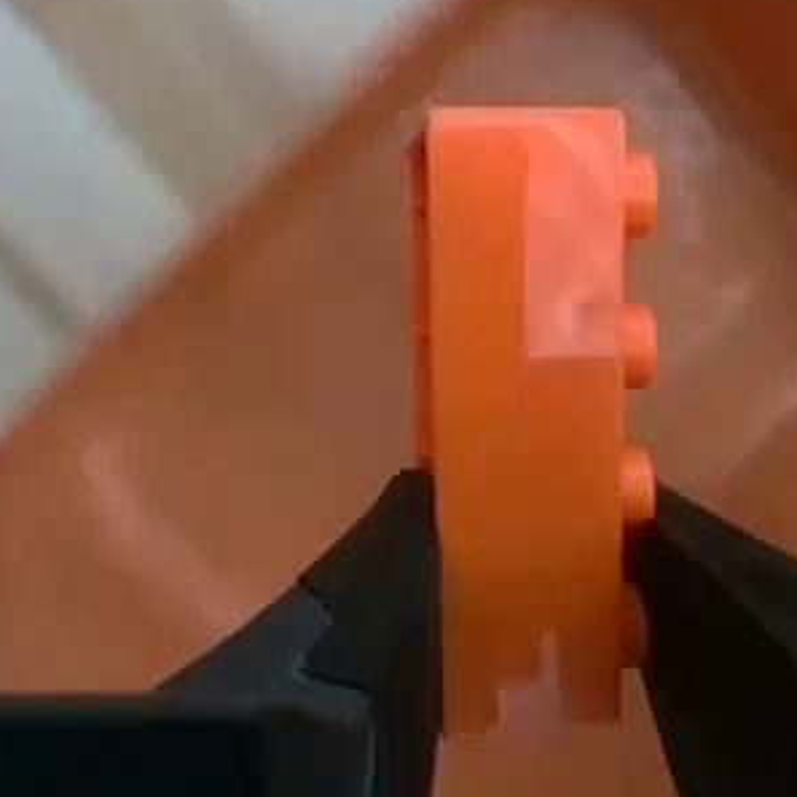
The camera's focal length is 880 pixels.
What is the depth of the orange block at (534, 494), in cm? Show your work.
True size ≈ 6.3 cm
Edges: (534, 108), (534, 712)
Size in pixels = 712 - 108 = 604 px
Depth = focal length × true size / size in pixels = 880 × 6.3 / 604 = 9.2 cm
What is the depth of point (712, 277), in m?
0.21
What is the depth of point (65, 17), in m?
0.19
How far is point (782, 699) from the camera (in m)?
0.06
